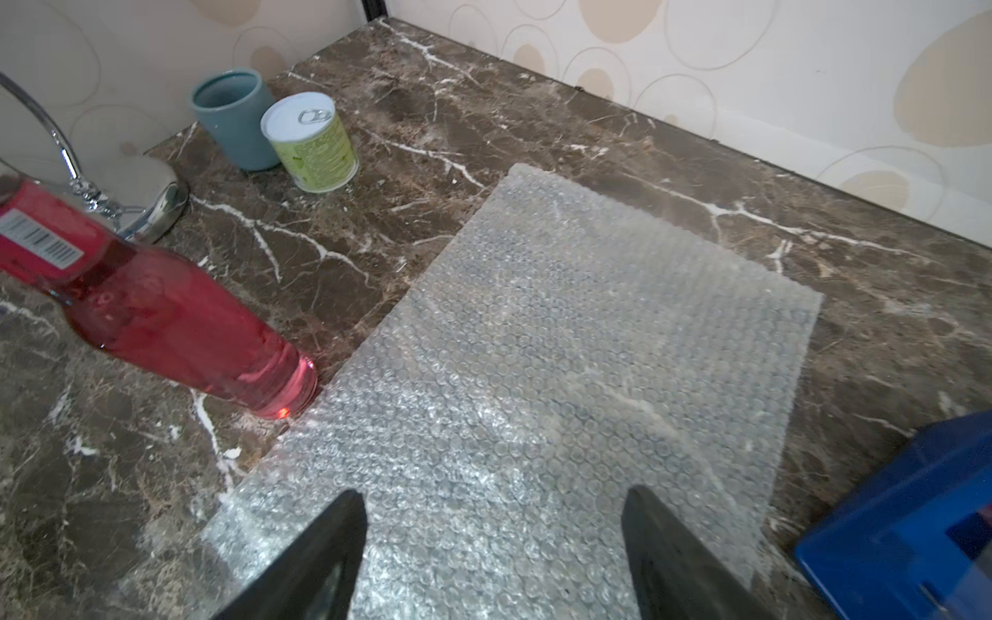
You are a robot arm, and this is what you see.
### For the bubble wrap and the blue-grey cup, which is farther from the camera?
the blue-grey cup

### need width of the green-and-white can
around 2.8 inches

### Find the depth of the chrome hook stand.
around 14.3 inches

